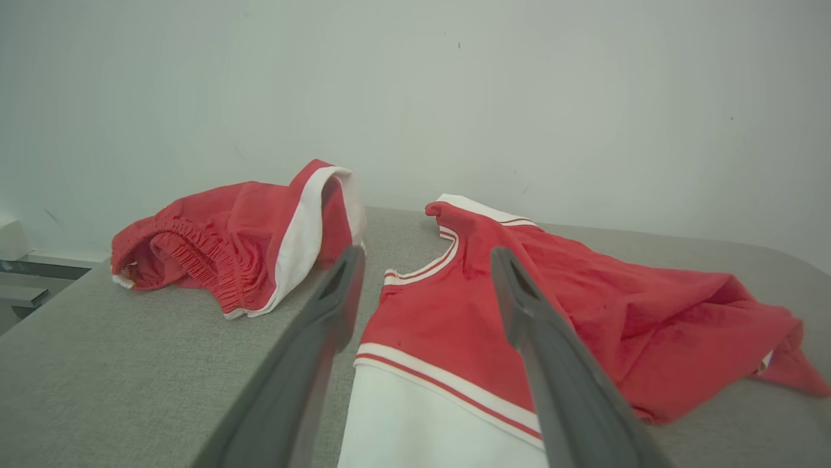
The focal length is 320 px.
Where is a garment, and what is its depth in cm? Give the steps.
Location: (237, 239)
Edges: (121, 284), (364, 215)
Apparent size = √((364 − 121)² + (284 − 215)²) = 253 px
Real size ≈ 21.5 cm
Distance = focal length × real size ÷ apparent size = 320 × 21.5 ÷ 253 = 27.2 cm
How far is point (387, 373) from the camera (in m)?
0.22
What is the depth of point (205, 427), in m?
0.18
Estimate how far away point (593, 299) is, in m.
0.29
